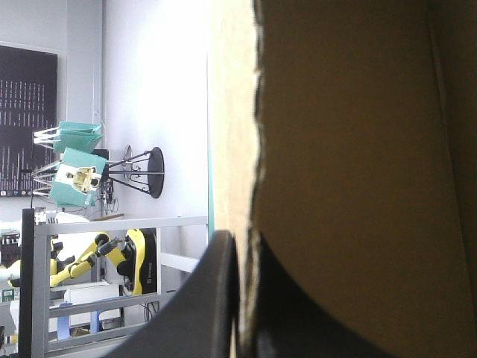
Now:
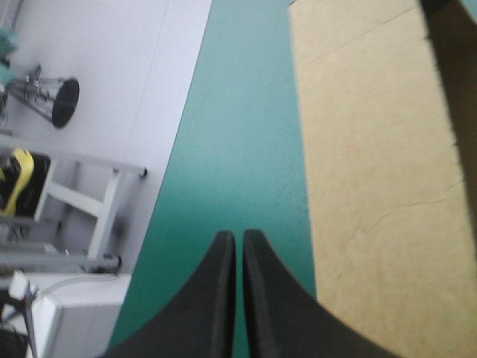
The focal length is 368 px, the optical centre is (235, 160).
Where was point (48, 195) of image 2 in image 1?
[161, 264]
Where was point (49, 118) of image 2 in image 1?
[147, 192]
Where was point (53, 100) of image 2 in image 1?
[145, 173]
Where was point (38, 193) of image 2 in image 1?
[154, 265]
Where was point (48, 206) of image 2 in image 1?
[166, 276]
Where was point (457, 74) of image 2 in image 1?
out of view
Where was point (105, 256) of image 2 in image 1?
hidden
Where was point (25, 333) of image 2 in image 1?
out of view
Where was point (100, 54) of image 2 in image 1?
[172, 121]
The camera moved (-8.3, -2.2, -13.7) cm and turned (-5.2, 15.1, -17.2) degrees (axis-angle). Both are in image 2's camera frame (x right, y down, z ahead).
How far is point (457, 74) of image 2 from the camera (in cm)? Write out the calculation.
Match in image 1: out of view, so can't triangulate
Depth ≈ 38.4 cm
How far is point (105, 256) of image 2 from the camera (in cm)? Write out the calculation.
Match in image 1: hidden, so can't triangulate
Depth ≈ 239.4 cm
